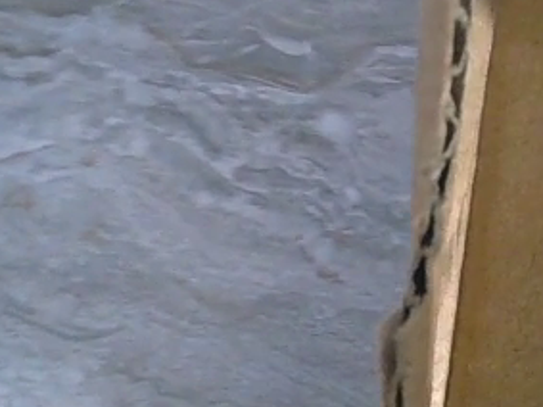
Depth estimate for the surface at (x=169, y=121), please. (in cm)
about 36.6cm
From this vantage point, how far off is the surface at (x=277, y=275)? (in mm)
about 295mm
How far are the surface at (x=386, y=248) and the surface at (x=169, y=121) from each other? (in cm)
about 12.7cm
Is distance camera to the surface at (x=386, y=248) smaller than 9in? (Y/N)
N
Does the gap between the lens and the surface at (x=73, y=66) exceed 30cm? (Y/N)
Y
